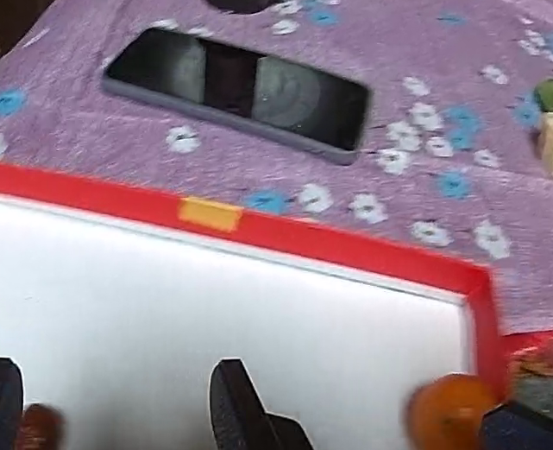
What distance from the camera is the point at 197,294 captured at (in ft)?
0.724

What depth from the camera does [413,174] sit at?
11.81 inches

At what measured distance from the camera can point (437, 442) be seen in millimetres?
177

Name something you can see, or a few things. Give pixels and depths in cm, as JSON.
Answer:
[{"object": "orange", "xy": [448, 417], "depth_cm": 17.6}]

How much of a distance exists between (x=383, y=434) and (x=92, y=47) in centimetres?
28.8

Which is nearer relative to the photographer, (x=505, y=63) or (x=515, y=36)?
(x=505, y=63)

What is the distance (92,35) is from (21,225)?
0.564ft

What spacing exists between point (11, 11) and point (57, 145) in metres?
1.221

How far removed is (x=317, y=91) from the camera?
32.0 centimetres

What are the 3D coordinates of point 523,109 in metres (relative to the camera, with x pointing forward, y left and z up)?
(0.374, -0.196, 0.085)

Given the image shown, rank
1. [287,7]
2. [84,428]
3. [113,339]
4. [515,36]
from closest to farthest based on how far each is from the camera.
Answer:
[84,428] → [113,339] → [287,7] → [515,36]

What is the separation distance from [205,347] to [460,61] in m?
0.318

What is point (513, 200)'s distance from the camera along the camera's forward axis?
0.994ft

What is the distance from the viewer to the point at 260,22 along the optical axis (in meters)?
0.386

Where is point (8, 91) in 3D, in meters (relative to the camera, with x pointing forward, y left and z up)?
(0.280, 0.156, 0.082)

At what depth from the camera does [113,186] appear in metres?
0.220

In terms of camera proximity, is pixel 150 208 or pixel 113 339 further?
pixel 150 208

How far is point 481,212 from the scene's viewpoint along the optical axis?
0.291 meters
